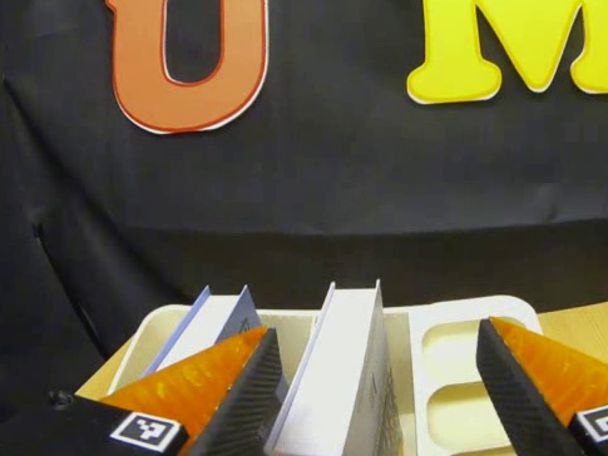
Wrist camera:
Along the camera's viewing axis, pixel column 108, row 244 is 665mm out.
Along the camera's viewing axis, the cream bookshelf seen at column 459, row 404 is 241mm out.
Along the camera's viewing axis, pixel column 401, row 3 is 379mm out.
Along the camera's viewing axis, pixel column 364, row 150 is 457mm out.
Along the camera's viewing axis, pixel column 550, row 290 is 461mm out.
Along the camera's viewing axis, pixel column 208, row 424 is 90mm out.
